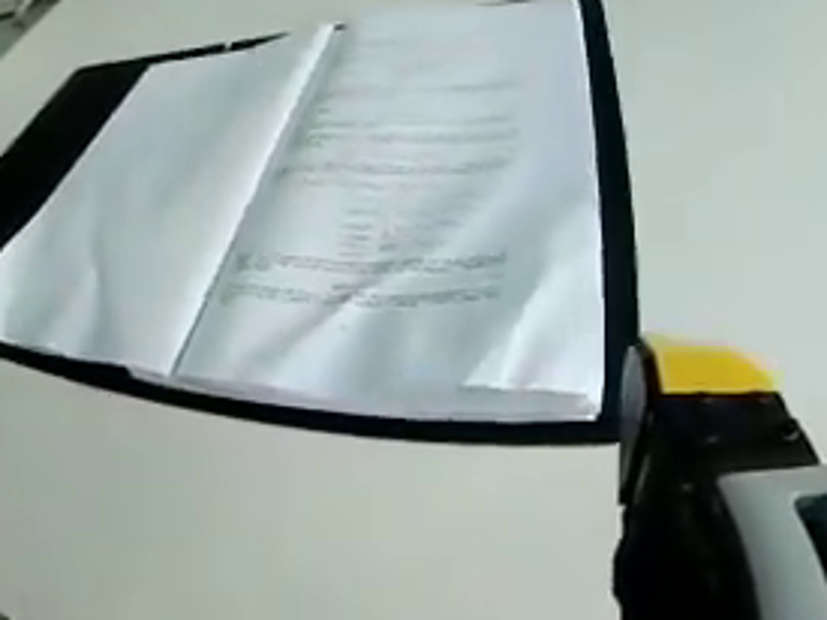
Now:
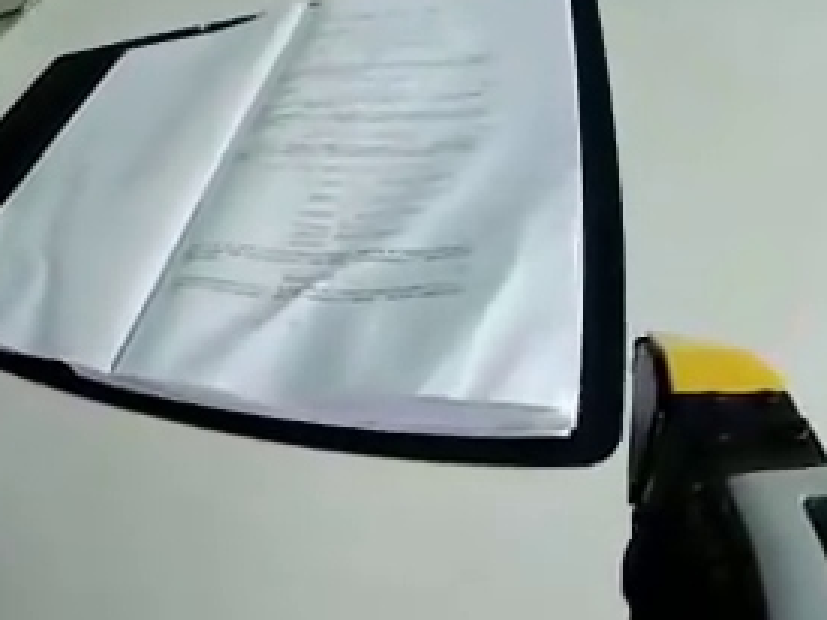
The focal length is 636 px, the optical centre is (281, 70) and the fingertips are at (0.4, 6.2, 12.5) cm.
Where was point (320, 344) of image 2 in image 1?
[371, 345]
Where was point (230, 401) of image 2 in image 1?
[287, 398]
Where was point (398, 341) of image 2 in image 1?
[443, 341]
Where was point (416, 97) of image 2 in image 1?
[446, 120]
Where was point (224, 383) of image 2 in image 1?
[281, 382]
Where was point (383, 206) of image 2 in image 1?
[422, 219]
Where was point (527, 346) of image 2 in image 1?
[560, 342]
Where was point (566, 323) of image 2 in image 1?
[591, 322]
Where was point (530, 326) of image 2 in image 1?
[562, 325]
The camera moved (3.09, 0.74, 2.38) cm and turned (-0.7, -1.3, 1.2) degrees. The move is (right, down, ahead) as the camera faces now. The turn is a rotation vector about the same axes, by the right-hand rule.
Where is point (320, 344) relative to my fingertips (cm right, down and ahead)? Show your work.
Same point in image 1: (371, 345)
Lens distortion: too large to triangulate
Depth by eye ≈ 21.7 cm
Right of the camera ≈ 1.4 cm
Down from the camera ≈ 10.0 cm
Offset = (right, down, depth) - fingertips = (1.4, 10.0, 21.7) - (0.4, 6.2, 12.5) = (1.0, 3.8, 9.2) cm
Between the fingers? no
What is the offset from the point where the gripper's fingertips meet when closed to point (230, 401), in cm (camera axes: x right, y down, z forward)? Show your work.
Same point in image 1: (287, 398)
Lens distortion: too large to triangulate
Depth by eye ≈ 21.4 cm
Right of the camera ≈ -1.9 cm
Down from the camera ≈ 12.3 cm
Offset = (right, down, depth) - fingertips = (-1.9, 12.3, 21.4) - (0.4, 6.2, 12.5) = (-2.3, 6.1, 8.9) cm
Between the fingers? no
